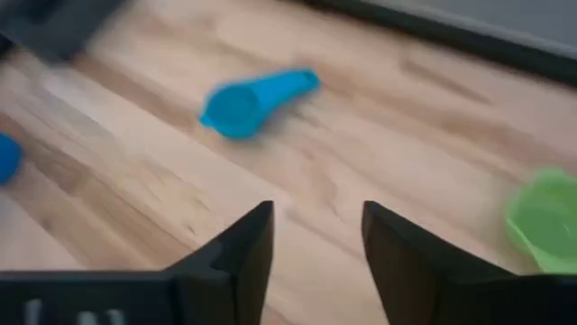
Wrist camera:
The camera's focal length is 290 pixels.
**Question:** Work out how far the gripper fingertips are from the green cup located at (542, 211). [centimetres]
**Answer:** Estimated at 23.7 centimetres.

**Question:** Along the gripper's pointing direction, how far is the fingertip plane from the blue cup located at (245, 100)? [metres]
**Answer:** Around 0.230 metres forward.

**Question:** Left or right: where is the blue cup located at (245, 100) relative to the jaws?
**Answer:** That's left.

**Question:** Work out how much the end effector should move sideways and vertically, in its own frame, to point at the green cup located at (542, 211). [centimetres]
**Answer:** Shift 19.5 centimetres right and 6.5 centimetres down.

